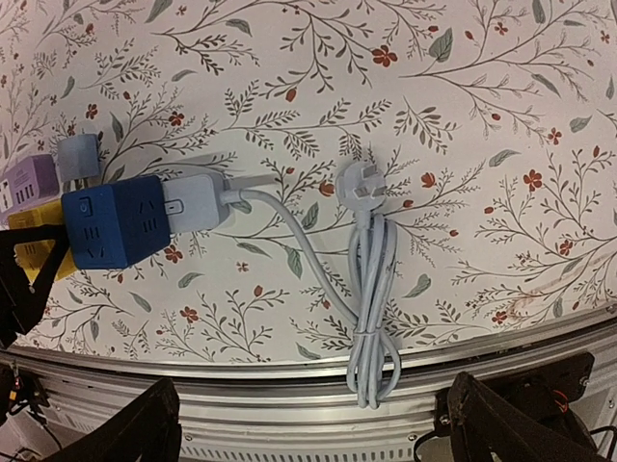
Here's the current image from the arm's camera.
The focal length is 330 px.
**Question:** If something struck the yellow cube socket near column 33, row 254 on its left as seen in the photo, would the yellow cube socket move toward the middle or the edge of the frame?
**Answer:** The middle.

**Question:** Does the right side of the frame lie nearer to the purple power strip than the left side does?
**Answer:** No.

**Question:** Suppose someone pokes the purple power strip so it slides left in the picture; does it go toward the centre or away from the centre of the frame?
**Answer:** Away from the centre.

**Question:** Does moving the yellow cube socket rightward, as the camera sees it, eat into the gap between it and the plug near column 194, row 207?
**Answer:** Yes.

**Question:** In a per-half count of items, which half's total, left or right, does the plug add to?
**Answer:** Left.

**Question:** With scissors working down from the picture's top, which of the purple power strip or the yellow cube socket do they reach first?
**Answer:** The purple power strip.

